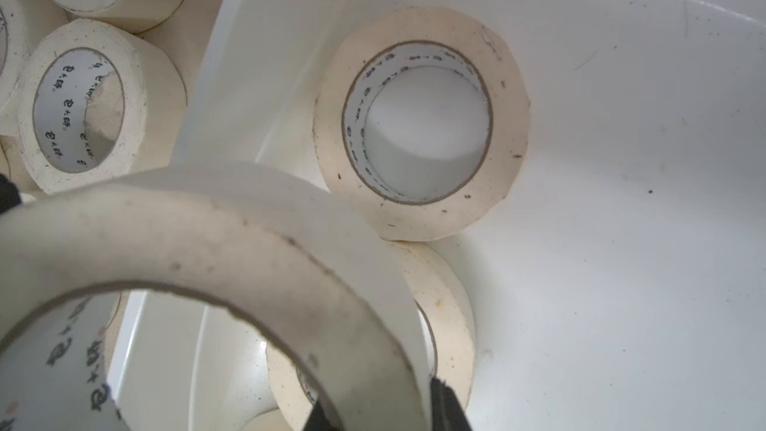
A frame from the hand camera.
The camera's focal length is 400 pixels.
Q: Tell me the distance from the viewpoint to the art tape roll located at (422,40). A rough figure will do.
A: Approximately 8 in
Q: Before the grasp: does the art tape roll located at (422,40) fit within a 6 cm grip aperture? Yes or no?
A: No
